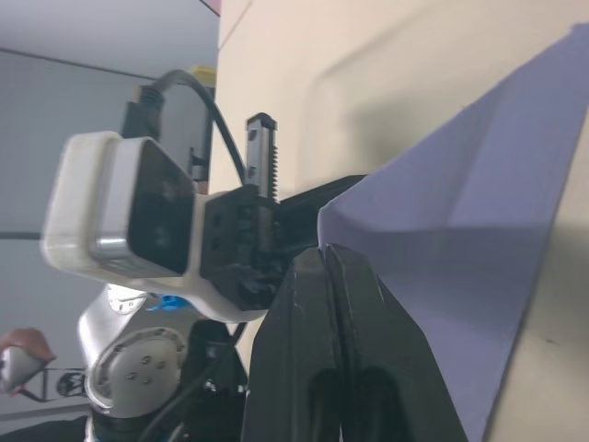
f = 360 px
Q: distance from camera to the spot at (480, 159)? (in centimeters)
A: 11.6 centimeters
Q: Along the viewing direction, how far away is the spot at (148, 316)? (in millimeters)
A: 232 millimeters
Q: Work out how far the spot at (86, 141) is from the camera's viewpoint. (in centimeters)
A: 12.0 centimeters
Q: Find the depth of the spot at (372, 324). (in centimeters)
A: 6.3 centimeters
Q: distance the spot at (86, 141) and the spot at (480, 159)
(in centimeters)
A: 13.0 centimeters
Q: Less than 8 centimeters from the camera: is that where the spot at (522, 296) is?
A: no
